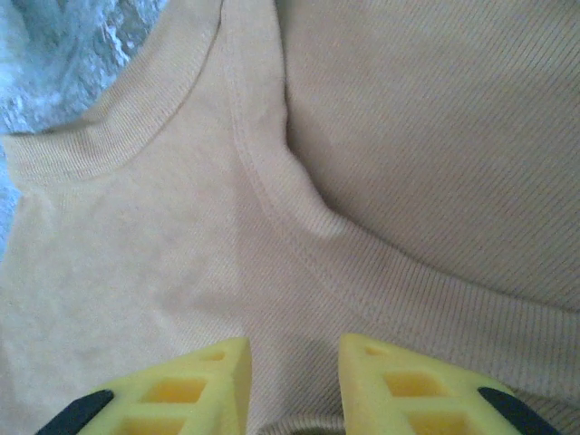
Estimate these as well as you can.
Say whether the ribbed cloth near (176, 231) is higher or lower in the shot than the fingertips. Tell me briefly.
The ribbed cloth near (176, 231) is higher in the shot.

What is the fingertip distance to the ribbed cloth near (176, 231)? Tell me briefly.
Around 9.3 cm to the ribbed cloth.

